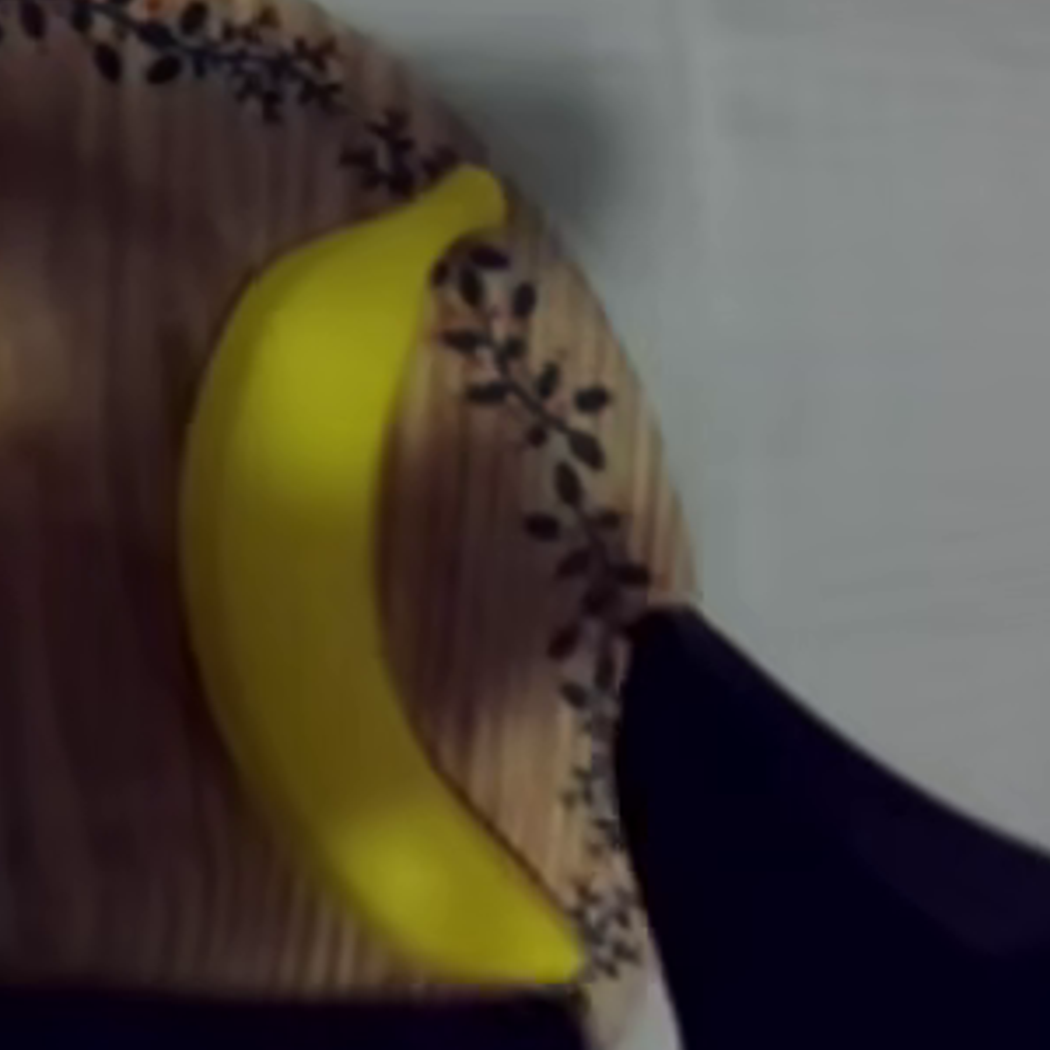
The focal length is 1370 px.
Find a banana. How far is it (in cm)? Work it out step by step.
Position in the image: (281, 456)
Opposite edges: (327, 236), (400, 953)
Apparent size = √((400 - 327)² + (953 - 236)²) = 721 px
Physical size ≈ 12.2 cm
Distance from the camera = focal length · physical size / apparent size = 1370 · 12.2 / 721 = 23.2 cm
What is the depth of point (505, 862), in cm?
22.5
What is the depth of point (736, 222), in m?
0.28
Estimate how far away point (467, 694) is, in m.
0.25
